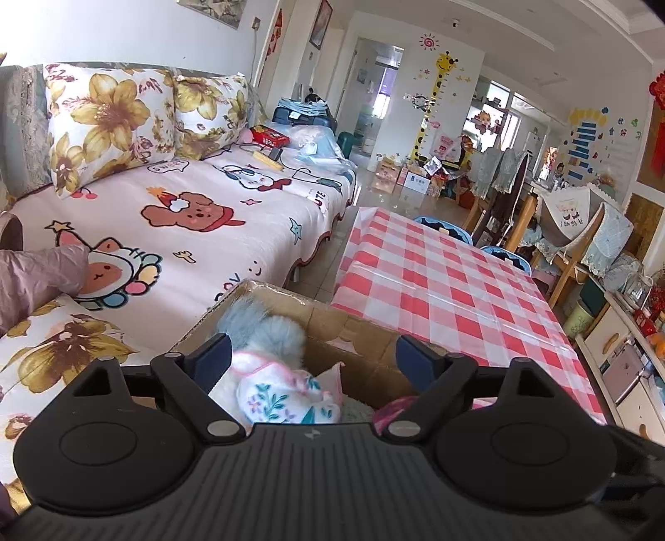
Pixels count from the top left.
- which of the point at <257, 56> and the pink cartoon cover at <187, 225> does the camera see from farther away
Answer in JSON.
- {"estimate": "point at <257, 56>"}
- which of the point at <483, 170> and the grey-blue fluffy toy at <266, 329> does the camera see from farther away
Answer in JSON.
- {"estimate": "point at <483, 170>"}
- which of the point at <133, 305> and the cardboard box at <353, 329> does the camera see from farther away
Answer in JSON.
- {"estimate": "point at <133, 305>"}
